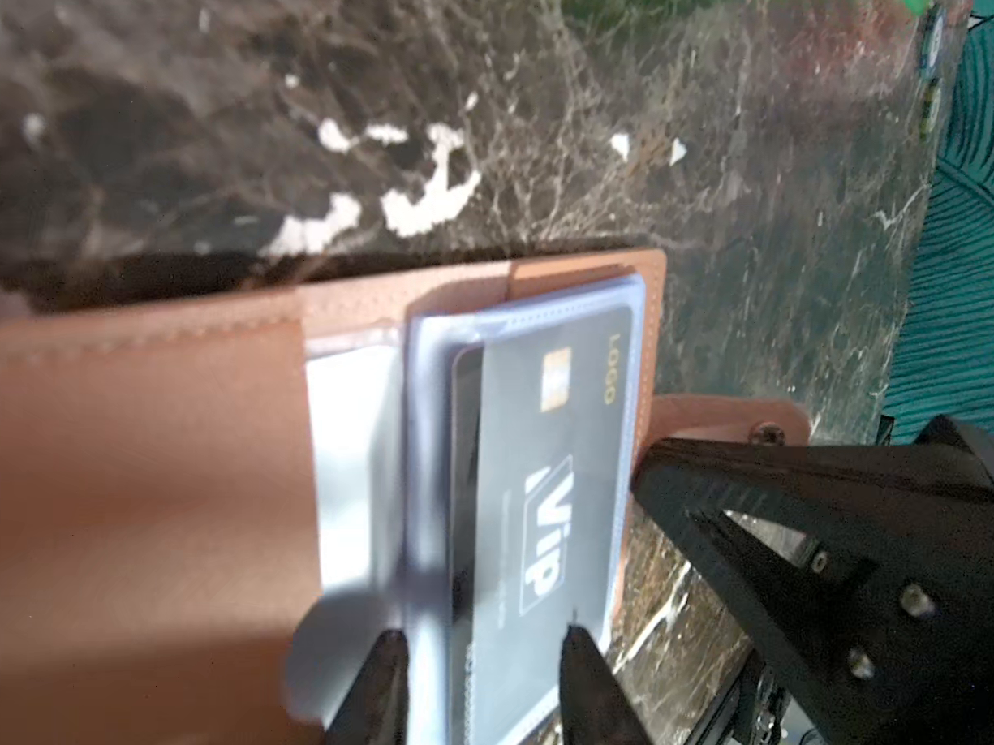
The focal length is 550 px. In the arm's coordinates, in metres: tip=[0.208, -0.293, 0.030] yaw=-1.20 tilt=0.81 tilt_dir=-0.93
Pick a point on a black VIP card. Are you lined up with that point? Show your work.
Black VIP card: pixel (540, 390)
Where the gripper would land if it went straight down: (443, 636)
Error right in the picture ≈ 0.023 m
Error up in the picture ≈ 0.038 m
Picture right, in the arm's axes = (cos(yaw), sin(yaw)) = (cos(-1.20), sin(-1.20)) = (0.362, -0.932)
Picture up, in the arm's axes = (-sin(yaw), cos(yaw)) = (0.932, 0.362)
Move = error right × picture right + error up × picture up = 0.023 × (0.362, -0.932) + 0.038 × (0.932, 0.362) = (0.044, -0.008) m
Target = tip + move = (0.208, -0.293) + (0.044, -0.008) = (0.252, -0.301) m
Length of the move = √(0.044² + (-0.008)²) = 0.045 m
Lined up (within 0.02 m)? 0.045 ≥ 0.02, so no
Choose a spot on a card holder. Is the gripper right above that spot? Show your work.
Card holder: pixel (20, 573)
Where the gripper would land if it went straight down: (443, 636)
Error right in the picture ≈ -0.053 m
Error up in the picture ≈ 0.039 m
Picture right, in the arm's axes = (cos(yaw), sin(yaw)) = (cos(-1.20), sin(-1.20)) = (0.362, -0.932)
Picture up, in the arm's axes = (-sin(yaw), cos(yaw)) = (0.932, 0.362)
Move = error right × picture right + error up × picture up = -0.053 × (0.362, -0.932) + 0.039 × (0.932, 0.362) = (0.017, 0.064) m
Target = tip + move = (0.208, -0.293) + (0.017, 0.064) = (0.225, -0.229) m
Length of the move = √(0.017² + 0.064²) = 0.066 m
Lined up (within 0.02 m)? 0.066 ≥ 0.02, so no
